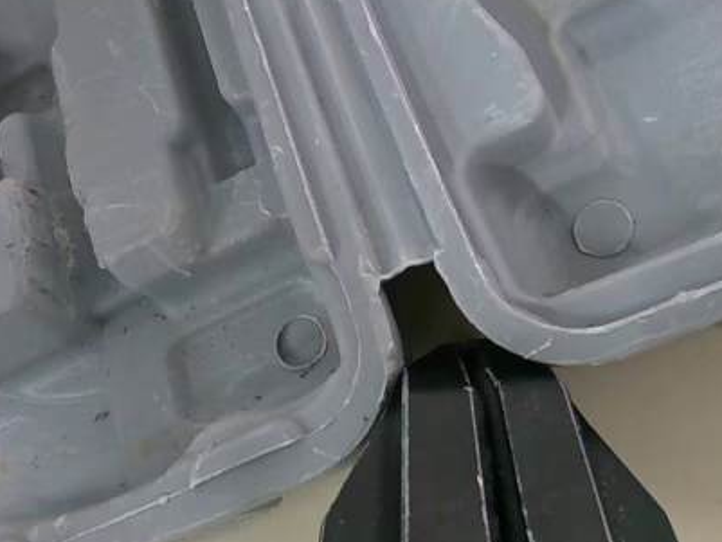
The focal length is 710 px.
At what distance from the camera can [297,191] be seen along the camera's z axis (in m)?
0.100

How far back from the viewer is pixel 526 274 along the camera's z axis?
96 mm

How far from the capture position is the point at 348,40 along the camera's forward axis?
10.9 cm

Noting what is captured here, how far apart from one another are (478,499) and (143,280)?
0.083 m

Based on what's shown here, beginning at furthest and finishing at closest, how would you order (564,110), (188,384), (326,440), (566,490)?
(188,384) → (564,110) → (326,440) → (566,490)

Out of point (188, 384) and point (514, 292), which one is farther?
point (188, 384)

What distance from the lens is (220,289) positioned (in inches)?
5.13

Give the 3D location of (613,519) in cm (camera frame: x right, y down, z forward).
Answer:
(2.2, 2.2, 6.0)

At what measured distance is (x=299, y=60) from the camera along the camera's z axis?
0.356 ft

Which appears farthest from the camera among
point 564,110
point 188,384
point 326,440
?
point 188,384

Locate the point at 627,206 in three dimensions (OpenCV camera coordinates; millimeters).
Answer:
(41, -10, 108)

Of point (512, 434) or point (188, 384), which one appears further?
point (188, 384)

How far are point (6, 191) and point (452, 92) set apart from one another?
89 millimetres

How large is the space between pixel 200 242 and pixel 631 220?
70 mm

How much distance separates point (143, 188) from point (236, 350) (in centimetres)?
3.3

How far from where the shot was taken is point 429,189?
0.094 m

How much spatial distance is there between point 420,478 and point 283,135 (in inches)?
2.29

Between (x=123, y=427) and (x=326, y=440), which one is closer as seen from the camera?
(x=326, y=440)

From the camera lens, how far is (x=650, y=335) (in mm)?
77

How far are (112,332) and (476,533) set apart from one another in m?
0.100

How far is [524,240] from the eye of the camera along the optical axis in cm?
10.4

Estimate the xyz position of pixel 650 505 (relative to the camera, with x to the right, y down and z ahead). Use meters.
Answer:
(0.027, 0.021, 0.062)

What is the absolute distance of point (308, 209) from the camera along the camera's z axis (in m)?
0.098
